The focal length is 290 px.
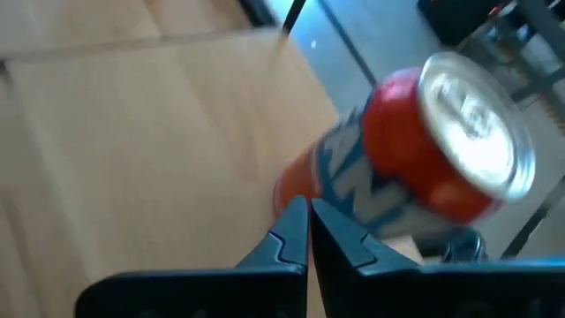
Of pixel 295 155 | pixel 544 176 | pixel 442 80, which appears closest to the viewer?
pixel 442 80

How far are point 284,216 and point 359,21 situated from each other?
216.7cm

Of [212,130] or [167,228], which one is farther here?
[212,130]

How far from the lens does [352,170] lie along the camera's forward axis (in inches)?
4.74

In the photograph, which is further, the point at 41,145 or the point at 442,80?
the point at 41,145

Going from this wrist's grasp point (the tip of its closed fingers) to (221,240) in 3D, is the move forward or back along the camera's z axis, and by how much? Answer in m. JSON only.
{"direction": "forward", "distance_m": 0.059}

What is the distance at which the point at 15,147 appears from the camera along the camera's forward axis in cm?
18.0

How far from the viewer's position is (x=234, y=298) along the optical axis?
0.04 m

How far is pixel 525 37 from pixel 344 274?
3.15m

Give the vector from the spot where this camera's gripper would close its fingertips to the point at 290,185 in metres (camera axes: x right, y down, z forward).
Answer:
(-0.009, -0.003, 0.062)

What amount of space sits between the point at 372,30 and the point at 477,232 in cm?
200.6

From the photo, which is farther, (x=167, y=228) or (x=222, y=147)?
(x=222, y=147)

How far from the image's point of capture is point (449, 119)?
0.323ft

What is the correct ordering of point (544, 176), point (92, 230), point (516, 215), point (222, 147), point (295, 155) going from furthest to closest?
point (544, 176), point (516, 215), point (295, 155), point (222, 147), point (92, 230)

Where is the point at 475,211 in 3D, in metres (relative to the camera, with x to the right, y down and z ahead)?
(0.067, 0.018, 0.102)

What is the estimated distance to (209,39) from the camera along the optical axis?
0.22 m

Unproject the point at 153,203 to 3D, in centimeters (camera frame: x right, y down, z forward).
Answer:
(-7.6, 2.5, 16.0)

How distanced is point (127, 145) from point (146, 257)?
0.212 ft

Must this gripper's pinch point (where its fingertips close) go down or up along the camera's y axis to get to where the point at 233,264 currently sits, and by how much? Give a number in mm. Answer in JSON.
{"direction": "down", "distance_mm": 42}

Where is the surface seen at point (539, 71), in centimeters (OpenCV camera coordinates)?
(206.4, -72.7, 233.0)

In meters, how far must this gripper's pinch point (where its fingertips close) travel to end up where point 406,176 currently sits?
0.04

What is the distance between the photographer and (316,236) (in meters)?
0.09

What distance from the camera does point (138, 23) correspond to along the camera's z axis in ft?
0.82

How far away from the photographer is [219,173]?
18.3 cm

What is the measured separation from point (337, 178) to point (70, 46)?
232 millimetres

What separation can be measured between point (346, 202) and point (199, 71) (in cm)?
14.5

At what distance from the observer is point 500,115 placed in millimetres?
111
